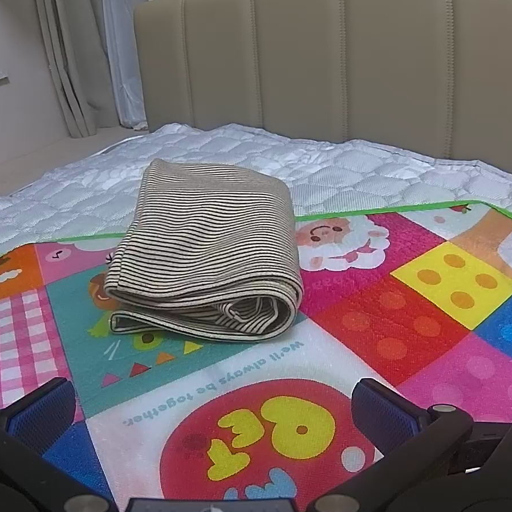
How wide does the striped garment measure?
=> 0.146 m
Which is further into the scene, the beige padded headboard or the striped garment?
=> It would be the beige padded headboard.
